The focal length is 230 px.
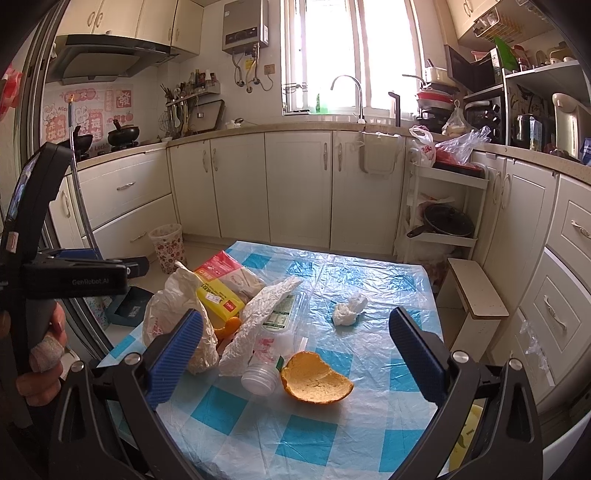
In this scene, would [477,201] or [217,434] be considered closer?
[217,434]

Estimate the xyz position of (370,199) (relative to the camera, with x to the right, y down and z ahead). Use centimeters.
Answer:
(38.1, -24.4, 110.4)

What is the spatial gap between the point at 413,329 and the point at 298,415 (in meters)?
0.206

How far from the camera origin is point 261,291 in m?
0.353

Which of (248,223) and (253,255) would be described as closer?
(253,255)

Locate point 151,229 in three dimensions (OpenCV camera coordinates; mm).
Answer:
(-947, -119, 1281)

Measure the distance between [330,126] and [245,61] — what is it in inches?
42.93

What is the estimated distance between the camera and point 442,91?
898mm

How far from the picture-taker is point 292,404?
0.730 ft

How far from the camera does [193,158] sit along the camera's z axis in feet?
4.177

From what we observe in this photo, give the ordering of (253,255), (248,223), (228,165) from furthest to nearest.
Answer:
(248,223)
(228,165)
(253,255)

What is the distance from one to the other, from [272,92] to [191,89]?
73.1cm

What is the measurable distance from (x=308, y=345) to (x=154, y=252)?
142.0 cm

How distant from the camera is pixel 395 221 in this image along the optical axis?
1.120 meters

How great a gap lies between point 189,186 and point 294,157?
2.480 ft

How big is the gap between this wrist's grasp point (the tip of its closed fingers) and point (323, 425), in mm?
177

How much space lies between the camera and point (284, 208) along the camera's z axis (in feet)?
4.164

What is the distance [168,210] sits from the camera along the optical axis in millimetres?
1418

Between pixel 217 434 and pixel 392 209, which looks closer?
pixel 217 434

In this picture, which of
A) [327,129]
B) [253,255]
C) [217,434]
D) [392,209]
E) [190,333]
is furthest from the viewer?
[392,209]

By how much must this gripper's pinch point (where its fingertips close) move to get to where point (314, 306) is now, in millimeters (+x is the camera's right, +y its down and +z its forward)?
(32, 67, 258)

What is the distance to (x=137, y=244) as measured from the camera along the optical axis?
1.175 m

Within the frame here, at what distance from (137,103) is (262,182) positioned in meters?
1.470

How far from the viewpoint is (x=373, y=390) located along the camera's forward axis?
0.762ft

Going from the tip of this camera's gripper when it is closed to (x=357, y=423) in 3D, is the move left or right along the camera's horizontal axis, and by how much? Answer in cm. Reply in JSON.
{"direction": "right", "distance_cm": 6.8}

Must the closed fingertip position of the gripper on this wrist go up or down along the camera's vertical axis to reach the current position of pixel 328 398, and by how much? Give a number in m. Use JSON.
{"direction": "down", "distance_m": 0.134}

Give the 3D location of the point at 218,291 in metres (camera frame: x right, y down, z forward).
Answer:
(-0.113, 0.063, 0.314)
